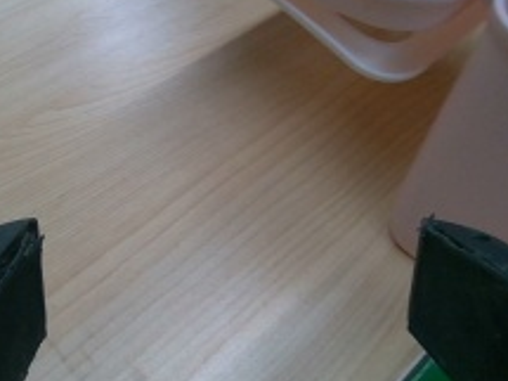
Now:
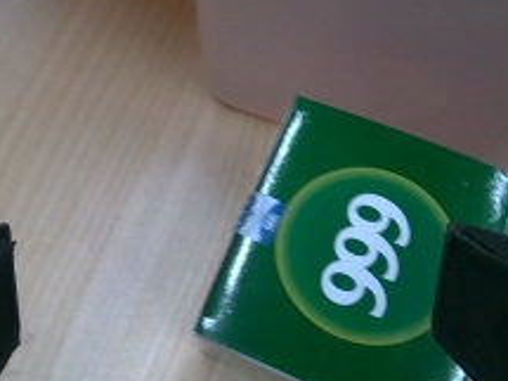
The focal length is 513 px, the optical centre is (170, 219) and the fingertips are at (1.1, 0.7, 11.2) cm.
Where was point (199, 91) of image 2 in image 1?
[377, 225]
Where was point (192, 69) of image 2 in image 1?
[376, 205]
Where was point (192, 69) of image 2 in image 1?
[376, 205]
